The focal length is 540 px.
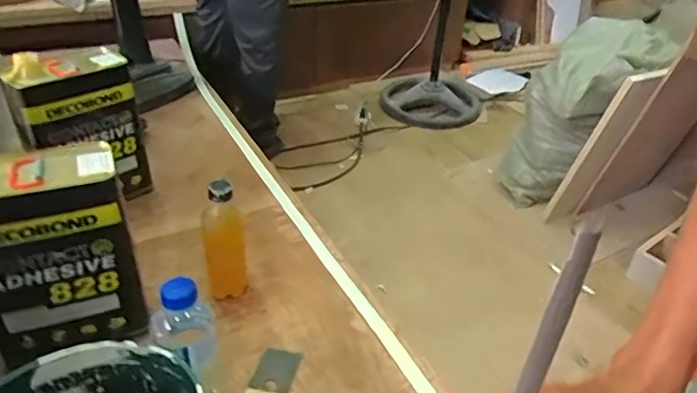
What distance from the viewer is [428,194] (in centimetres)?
179.0

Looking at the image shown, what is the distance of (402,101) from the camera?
7.339ft

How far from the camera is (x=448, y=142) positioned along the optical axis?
80.17 inches

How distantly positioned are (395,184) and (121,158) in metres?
1.032

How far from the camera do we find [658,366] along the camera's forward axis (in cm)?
32.7

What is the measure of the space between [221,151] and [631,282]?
104.4cm

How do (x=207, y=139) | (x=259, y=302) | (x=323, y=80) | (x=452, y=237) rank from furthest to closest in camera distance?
(x=323, y=80) → (x=452, y=237) → (x=207, y=139) → (x=259, y=302)

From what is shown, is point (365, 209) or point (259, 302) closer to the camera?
point (259, 302)

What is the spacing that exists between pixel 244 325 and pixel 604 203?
1.429 meters

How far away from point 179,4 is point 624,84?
1.309 m

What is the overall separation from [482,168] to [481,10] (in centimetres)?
115.8

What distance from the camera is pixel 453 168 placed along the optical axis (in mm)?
1896

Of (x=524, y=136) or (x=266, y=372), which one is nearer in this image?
(x=266, y=372)

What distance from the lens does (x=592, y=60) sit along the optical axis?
1.501 meters

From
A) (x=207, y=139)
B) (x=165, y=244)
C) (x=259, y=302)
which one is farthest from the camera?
(x=207, y=139)

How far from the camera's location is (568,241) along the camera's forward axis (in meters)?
1.592

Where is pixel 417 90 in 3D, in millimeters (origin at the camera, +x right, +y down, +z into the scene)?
(292, -444, 2279)

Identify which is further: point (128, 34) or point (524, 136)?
point (524, 136)

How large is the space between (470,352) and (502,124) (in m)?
1.207

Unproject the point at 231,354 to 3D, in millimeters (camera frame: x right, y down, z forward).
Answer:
(-152, 207, 726)

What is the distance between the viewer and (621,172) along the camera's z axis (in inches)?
62.99

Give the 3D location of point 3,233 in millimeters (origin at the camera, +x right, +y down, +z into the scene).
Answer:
(-348, 38, 578)

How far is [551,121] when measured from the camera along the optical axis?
1.614 m
